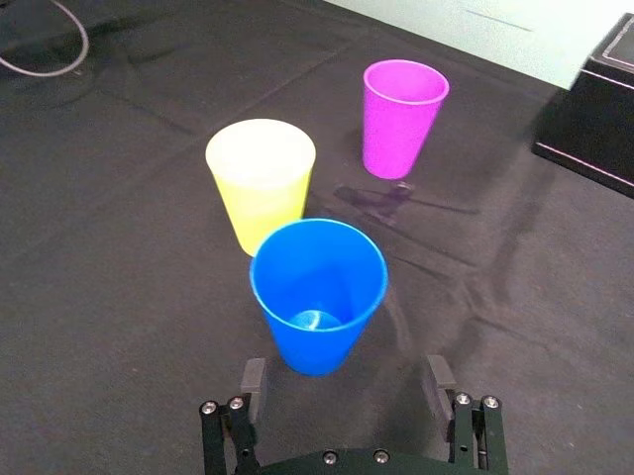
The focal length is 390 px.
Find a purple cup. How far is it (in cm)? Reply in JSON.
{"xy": [401, 116], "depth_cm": 28.6}
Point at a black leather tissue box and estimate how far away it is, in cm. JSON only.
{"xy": [594, 119], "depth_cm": 32.8}
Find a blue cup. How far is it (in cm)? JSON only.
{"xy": [318, 293], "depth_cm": 24.5}
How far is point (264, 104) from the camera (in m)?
0.409
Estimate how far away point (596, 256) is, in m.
0.304
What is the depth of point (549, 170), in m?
0.366
